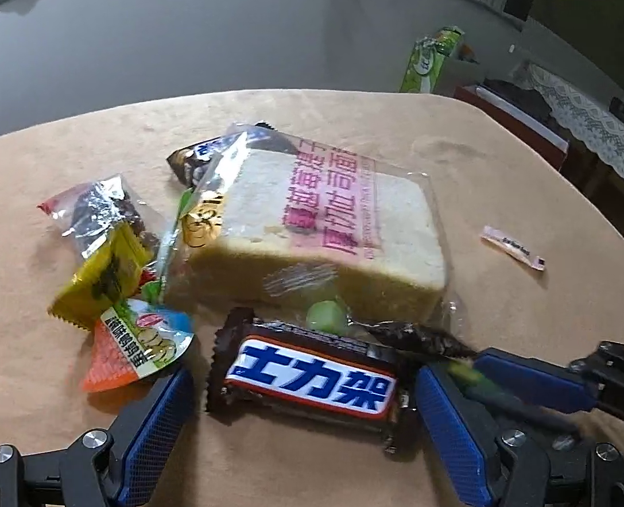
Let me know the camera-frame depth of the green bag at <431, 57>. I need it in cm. Roughly 78.2 centimetres.
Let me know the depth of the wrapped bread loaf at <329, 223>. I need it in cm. Roughly 14.0 centimetres.
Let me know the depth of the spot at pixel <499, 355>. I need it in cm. Roughly 12.8 centimetres.
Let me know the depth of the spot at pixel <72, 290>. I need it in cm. Roughly 10.9 centimetres.
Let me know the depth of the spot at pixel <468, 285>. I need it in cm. Roughly 18.3 centimetres.
